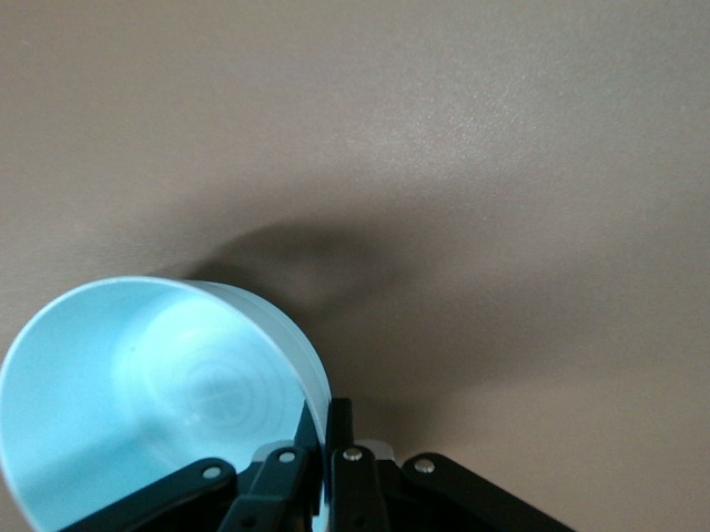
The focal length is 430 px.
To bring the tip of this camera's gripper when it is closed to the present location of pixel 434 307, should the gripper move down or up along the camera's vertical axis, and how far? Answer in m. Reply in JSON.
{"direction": "up", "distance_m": 0.044}

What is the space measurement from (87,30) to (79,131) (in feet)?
0.122

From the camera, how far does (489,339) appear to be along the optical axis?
0.172 meters

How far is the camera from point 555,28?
150 millimetres

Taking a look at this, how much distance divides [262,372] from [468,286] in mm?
91

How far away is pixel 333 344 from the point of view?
17.7 cm

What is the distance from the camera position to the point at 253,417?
182mm

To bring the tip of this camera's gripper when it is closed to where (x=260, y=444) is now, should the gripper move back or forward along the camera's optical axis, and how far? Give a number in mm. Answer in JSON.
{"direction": "forward", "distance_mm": 21}

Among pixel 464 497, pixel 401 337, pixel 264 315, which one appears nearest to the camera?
pixel 464 497

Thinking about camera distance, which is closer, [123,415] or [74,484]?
[74,484]

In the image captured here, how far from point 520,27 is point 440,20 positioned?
2.8 centimetres

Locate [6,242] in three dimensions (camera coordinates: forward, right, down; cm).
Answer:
(17.5, -14.5, -1.1)

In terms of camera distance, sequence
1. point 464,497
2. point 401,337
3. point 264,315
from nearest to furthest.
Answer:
point 464,497
point 264,315
point 401,337

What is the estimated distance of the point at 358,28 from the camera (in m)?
0.154

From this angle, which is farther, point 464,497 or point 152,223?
point 152,223

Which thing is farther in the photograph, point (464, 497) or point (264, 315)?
point (264, 315)

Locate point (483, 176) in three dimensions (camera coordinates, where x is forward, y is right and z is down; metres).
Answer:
(0.160, 0.047, -0.034)

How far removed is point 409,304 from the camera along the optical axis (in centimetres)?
17.2

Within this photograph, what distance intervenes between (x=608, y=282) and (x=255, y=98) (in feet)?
0.498

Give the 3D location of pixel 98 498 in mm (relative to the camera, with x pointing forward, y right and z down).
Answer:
(158, -96, 86)

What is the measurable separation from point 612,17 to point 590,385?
137 millimetres

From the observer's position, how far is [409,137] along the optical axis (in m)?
0.160

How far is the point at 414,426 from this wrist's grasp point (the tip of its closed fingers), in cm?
4.0

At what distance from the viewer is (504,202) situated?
16.2 centimetres

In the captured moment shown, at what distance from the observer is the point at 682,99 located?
152 millimetres

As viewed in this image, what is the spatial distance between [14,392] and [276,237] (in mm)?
102

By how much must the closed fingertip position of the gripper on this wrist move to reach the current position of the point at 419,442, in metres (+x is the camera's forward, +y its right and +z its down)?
(0.019, 0.037, 0.015)
